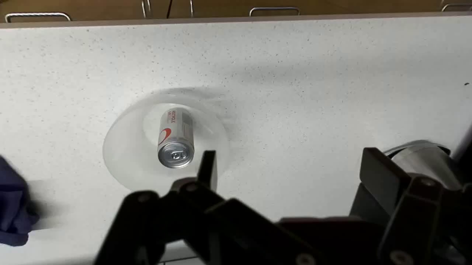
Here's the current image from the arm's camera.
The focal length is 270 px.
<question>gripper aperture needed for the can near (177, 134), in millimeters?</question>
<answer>Around 53 mm</answer>
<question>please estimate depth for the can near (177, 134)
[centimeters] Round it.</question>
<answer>Around 41 cm</answer>
